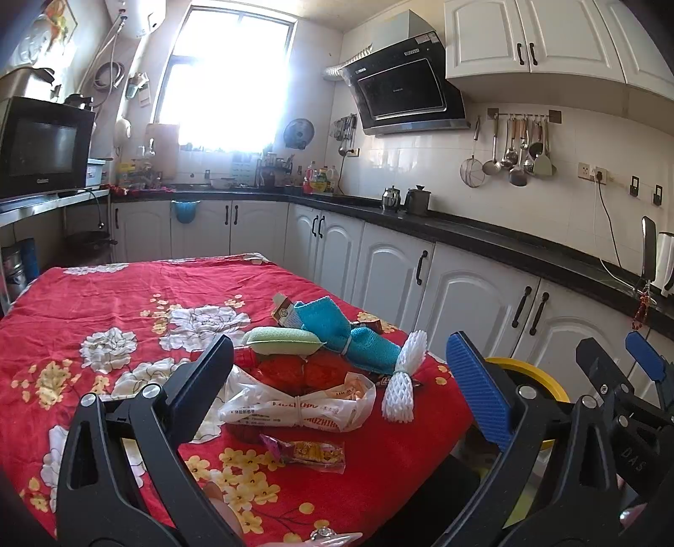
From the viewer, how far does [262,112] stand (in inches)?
76.93

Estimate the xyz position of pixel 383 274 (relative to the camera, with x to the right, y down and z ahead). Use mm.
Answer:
(197, 28, 1076)

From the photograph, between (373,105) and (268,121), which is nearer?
(373,105)

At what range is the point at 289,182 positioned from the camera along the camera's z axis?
218.2 centimetres

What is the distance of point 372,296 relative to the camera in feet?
3.767

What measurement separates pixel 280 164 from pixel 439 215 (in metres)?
1.455

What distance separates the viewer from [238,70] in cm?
171.1

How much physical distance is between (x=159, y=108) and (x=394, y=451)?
8.147 ft

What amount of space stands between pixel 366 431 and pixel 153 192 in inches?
65.62

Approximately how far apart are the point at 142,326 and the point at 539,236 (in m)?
1.440

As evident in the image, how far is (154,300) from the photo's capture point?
1.403 ft

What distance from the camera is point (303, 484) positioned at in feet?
0.560

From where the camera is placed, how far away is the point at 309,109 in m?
2.152

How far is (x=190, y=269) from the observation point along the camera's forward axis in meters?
0.621

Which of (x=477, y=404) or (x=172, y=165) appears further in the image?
(x=172, y=165)

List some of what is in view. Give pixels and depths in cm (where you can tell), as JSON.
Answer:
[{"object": "white foam net", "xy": [402, 379]}, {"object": "snack wrapper", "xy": [309, 452], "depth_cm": 20.1}, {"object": "green sponge", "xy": [282, 338], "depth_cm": 27.8}, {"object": "blue cloth", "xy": [341, 332], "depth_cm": 33.5}, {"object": "small carton", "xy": [284, 311], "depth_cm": 35.8}, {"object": "crumpled plastic bag", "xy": [294, 408], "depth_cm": 23.4}]

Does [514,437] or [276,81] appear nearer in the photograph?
[514,437]

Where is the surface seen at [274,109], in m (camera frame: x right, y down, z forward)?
(-0.567, -1.441, 1.994)
